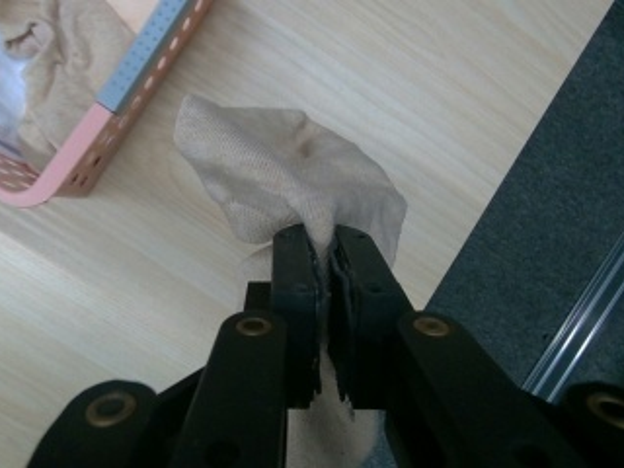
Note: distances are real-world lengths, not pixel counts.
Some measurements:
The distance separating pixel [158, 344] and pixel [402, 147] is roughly 221mm.
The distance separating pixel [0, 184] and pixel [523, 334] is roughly 1135mm.
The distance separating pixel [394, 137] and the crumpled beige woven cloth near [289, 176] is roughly 202mm.
